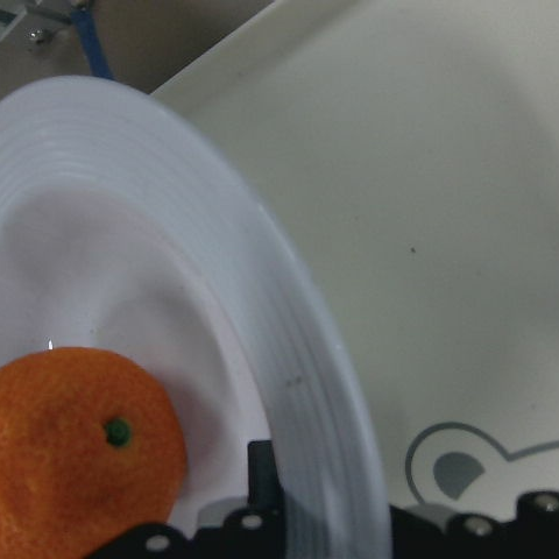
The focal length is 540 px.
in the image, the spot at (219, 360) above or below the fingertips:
above
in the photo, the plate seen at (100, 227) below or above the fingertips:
above
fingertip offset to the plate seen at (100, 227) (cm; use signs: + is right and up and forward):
-5, +7, +1
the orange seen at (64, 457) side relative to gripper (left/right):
left
